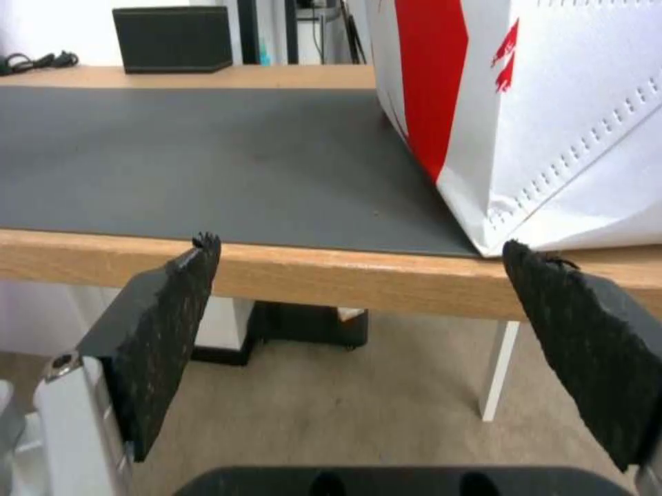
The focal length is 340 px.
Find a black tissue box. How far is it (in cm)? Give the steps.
Position in the image: (162, 40)
Endpoints: (118, 41), (229, 38)
Span in pixels = √((229 - 118)² + (41 - 38)²) = 111 px
Real span ≈ 22.8 cm
Distance = focal length × real span / span in pixels = 340 × 22.8 / 111 = 69.8 cm
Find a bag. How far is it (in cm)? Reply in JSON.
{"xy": [523, 102], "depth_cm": 17.9}
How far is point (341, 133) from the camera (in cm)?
39.6
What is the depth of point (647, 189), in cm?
19.5
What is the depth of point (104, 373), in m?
0.072
